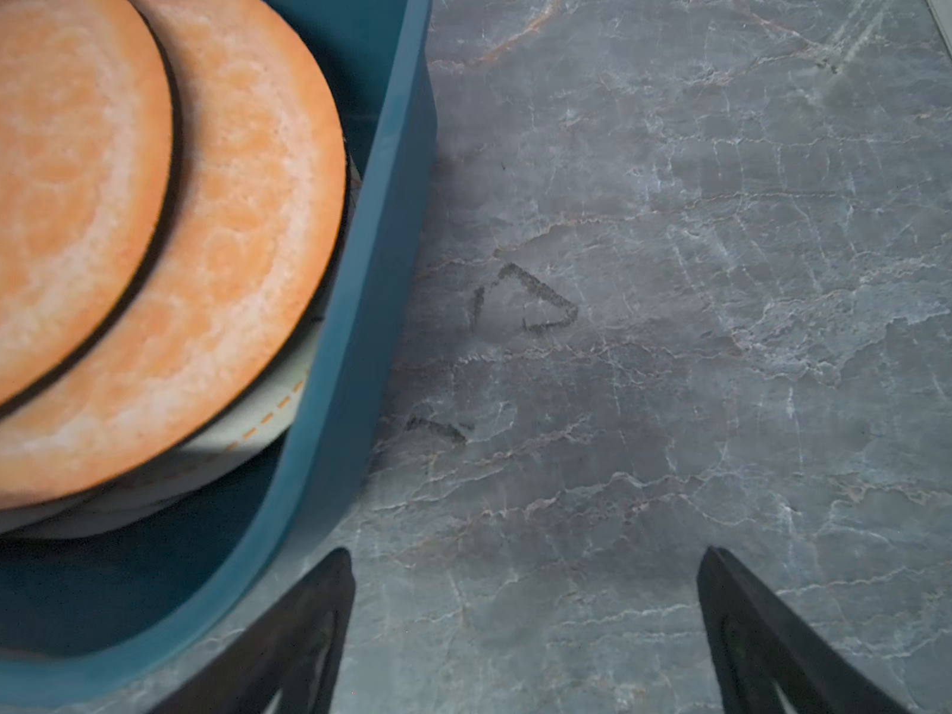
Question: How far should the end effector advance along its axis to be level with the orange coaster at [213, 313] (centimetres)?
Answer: 7.2 centimetres

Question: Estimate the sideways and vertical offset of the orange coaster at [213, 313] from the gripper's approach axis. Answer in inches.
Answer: 4.4 inches left, 1.3 inches up

